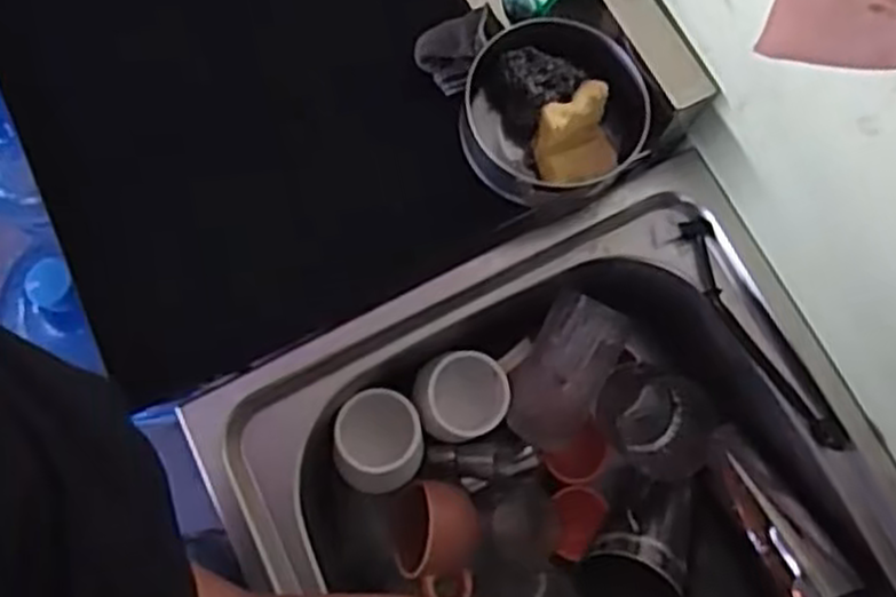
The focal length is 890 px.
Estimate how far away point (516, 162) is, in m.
0.679
